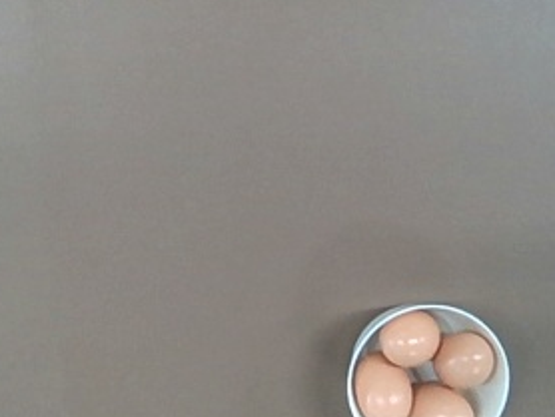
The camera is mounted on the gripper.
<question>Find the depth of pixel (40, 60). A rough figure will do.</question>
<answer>approximately 561 millimetres</answer>
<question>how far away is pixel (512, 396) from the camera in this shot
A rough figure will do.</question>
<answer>approximately 631 millimetres</answer>
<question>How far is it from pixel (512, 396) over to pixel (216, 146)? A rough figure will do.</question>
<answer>approximately 306 millimetres</answer>
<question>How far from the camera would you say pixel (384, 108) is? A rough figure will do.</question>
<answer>approximately 591 millimetres</answer>
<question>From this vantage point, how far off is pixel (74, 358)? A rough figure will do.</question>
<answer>approximately 595 millimetres</answer>
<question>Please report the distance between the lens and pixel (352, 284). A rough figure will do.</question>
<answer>approximately 607 millimetres</answer>
